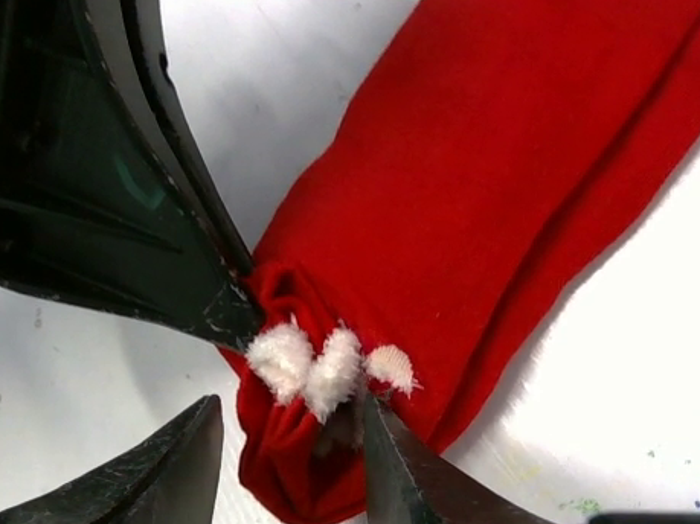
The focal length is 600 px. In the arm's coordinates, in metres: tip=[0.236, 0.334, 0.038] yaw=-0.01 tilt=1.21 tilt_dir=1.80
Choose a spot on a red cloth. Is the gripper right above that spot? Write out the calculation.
Red cloth: at (531, 107)
Going straight down, the gripper lands at: (289, 413)
Error right in the picture ≈ 0.062 m
Error up in the picture ≈ 0.075 m
Picture right, in the arm's axes = (cos(yaw), sin(yaw)) = (cos(-0.01), sin(-0.01)) = (1.000, -0.010)
Picture up, in the arm's axes = (-sin(yaw), cos(yaw)) = (0.010, 1.000)
Move = error right * picture right + error up * picture up = 0.062 * (1.000, -0.010) + 0.075 * (0.010, 1.000) = (0.063, 0.074) m
Goal = tip + move = (0.236, 0.334) + (0.063, 0.074) = (0.299, 0.408) m
Length of the move = sqrt(0.063^2 + 0.074^2) = 0.097 m
Lined up (within 0.02 m)? 0.097 >= 0.02, so no
